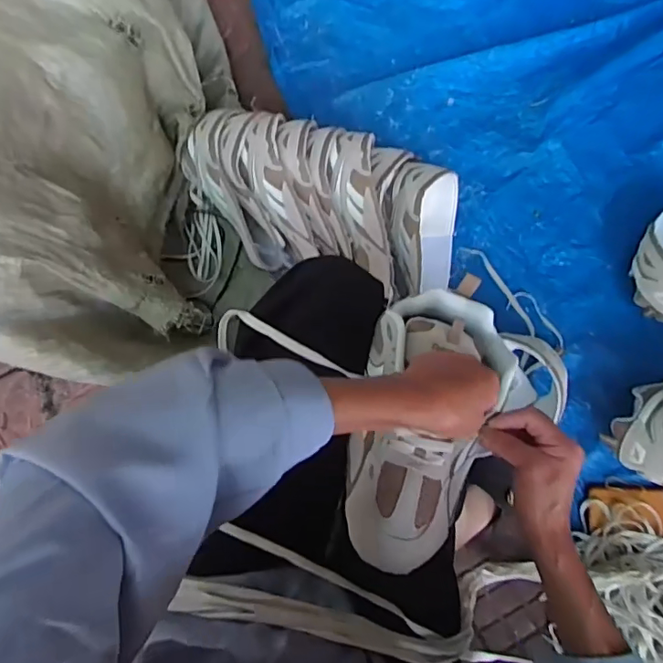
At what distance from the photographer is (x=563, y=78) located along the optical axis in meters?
0.896

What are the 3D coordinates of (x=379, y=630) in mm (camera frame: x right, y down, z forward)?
(41, 253, 448)

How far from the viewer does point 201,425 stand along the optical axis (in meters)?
0.298

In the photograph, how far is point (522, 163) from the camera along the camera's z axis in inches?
34.72

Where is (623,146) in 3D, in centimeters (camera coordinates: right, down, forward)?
(48.0, -30.4, 87.2)

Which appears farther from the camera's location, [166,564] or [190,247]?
[190,247]

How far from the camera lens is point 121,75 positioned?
0.714 meters

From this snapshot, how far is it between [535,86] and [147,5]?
2.046 feet

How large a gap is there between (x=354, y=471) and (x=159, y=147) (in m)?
0.554

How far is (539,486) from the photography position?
41.7 centimetres

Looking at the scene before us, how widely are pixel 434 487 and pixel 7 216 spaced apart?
0.528 meters

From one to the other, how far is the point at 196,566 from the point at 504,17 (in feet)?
3.163

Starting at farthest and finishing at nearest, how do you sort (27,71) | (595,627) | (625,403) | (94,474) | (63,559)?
(625,403) → (27,71) → (595,627) → (94,474) → (63,559)

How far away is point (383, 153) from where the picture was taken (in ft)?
2.514

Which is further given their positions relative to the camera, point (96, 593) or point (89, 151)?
point (89, 151)

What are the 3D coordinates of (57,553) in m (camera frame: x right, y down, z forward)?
(-0.120, 0.097, 0.232)

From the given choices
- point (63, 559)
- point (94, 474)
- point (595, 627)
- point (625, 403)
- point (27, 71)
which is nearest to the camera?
point (63, 559)

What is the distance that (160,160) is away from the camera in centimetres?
76.7

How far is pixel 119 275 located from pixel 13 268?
12.1 cm

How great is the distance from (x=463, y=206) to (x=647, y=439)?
1.456 feet

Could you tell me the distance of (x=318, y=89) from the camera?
899mm

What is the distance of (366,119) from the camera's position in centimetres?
89.0

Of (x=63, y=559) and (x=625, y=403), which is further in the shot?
(x=625, y=403)
